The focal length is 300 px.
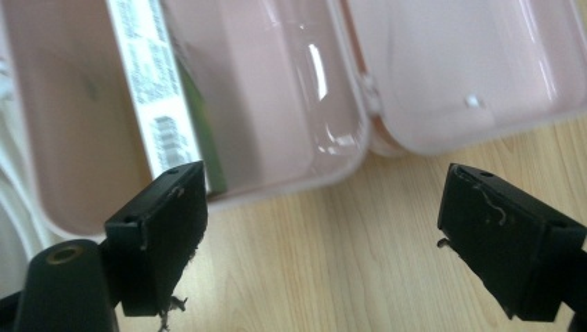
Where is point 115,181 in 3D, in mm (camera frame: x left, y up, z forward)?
(118, -11, 199)

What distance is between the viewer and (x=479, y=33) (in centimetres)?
29.4

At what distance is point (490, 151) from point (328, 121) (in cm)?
15.9

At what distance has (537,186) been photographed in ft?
0.940

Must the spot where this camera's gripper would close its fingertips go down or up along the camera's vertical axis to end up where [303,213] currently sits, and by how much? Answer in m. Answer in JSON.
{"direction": "down", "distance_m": 0.036}

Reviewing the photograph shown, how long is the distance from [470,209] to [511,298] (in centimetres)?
2.3

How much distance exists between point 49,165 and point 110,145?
6.1 cm

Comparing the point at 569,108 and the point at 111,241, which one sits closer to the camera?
the point at 111,241

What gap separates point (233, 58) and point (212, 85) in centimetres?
3.1

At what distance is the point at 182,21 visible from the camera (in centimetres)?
27.1

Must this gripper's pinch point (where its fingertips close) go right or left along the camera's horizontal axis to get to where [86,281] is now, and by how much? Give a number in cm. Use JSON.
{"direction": "left", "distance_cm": 4.6}

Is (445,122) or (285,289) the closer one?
(445,122)

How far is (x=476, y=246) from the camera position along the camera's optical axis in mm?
81

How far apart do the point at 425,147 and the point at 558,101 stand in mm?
234

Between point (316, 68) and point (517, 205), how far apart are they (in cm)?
23.0

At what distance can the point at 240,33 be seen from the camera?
0.274 meters

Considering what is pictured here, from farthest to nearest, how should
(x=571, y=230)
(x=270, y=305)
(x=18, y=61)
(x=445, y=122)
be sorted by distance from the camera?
(x=270, y=305), (x=445, y=122), (x=18, y=61), (x=571, y=230)

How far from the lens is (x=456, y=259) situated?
27.6 centimetres

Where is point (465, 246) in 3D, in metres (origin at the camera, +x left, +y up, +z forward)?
(-0.049, -0.023, 0.085)

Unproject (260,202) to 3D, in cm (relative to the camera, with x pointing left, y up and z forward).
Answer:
(2.8, -3.3, 26.7)

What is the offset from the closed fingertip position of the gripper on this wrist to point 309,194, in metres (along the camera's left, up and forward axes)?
(-0.006, -0.019, 0.158)

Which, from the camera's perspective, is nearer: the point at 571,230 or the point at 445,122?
the point at 571,230

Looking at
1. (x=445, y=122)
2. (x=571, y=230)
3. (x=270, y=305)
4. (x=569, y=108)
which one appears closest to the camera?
(x=571, y=230)

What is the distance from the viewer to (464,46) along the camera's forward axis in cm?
29.0

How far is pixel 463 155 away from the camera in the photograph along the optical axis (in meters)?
0.283

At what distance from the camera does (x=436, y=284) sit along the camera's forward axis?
0.274 meters

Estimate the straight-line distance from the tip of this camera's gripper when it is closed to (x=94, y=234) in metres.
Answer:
0.115
